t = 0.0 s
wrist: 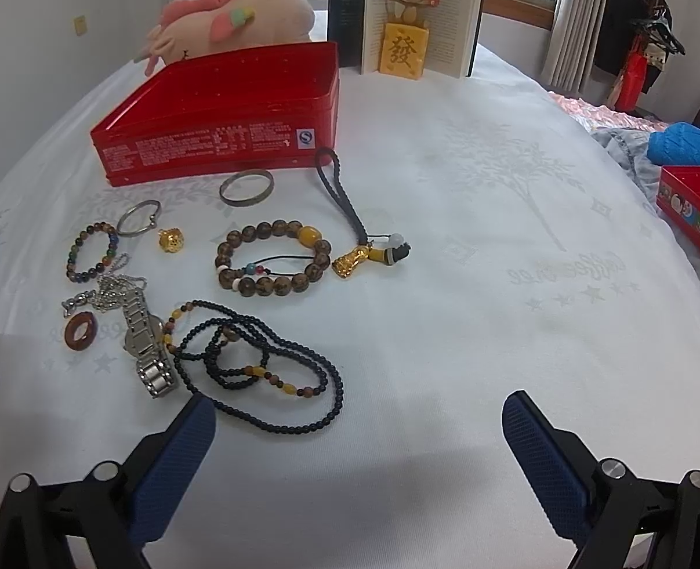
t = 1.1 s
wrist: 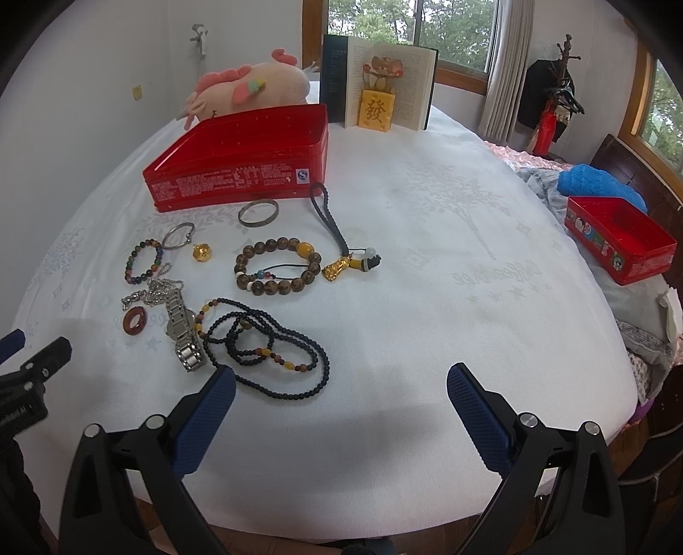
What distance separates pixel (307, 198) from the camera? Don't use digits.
thirty centimetres
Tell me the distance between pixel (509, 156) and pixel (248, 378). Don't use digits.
one hundred eighty-five centimetres
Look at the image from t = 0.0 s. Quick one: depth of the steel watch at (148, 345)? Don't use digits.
nineteen centimetres
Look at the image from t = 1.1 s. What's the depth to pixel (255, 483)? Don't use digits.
thirteen centimetres
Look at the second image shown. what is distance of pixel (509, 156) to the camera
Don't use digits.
one hundred twenty-seven centimetres
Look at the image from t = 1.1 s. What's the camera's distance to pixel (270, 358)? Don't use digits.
eighteen centimetres
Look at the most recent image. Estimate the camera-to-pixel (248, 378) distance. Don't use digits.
seventeen centimetres
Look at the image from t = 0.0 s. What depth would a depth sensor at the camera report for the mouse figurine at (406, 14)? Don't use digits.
forty-three centimetres
